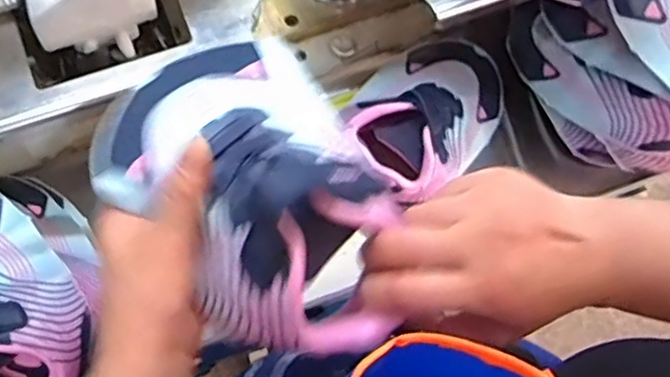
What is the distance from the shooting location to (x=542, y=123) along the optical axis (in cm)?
74.0

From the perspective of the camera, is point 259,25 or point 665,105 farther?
point 259,25

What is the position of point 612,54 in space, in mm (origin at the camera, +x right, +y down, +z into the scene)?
(247, -120, 631)

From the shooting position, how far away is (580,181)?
2.502 ft

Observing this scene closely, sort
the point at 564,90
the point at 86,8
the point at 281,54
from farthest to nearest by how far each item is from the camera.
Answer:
the point at 564,90, the point at 86,8, the point at 281,54

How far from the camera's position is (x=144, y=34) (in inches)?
22.19

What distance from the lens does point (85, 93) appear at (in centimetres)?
48.0

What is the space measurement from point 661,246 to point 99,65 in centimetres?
40.1

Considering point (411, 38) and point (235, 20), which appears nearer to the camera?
point (235, 20)

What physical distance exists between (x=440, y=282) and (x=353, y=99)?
1.307 feet

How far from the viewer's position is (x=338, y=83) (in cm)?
72.9

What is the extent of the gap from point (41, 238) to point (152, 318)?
214 millimetres

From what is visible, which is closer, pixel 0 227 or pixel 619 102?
pixel 0 227

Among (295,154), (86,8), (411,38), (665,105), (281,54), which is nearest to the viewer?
(295,154)

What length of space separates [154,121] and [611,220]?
25.8 centimetres

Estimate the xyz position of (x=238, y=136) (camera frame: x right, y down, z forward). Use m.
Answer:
(-0.053, -0.028, 0.355)

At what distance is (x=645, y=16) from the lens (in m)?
0.584

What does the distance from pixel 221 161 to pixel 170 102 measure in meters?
0.056

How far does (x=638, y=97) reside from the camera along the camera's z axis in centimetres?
62.1

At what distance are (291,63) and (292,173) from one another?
0.086 m

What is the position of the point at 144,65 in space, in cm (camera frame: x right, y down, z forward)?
(-14.8, -9.6, 49.3)

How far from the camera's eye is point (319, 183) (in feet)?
1.102

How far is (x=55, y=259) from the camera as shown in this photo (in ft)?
1.637
